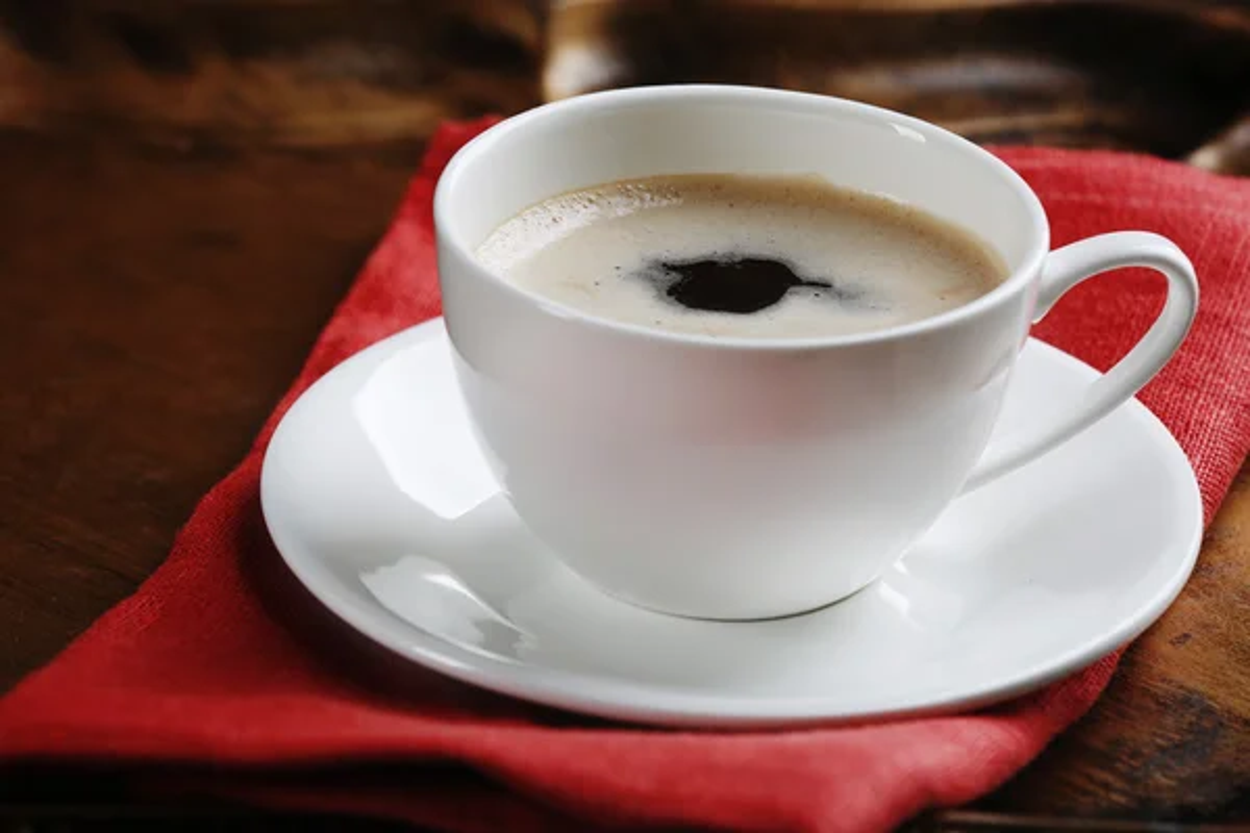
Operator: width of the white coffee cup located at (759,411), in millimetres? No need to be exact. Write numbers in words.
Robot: One hundred ten millimetres
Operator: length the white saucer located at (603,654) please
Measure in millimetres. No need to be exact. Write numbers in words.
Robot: One hundred forty-three millimetres
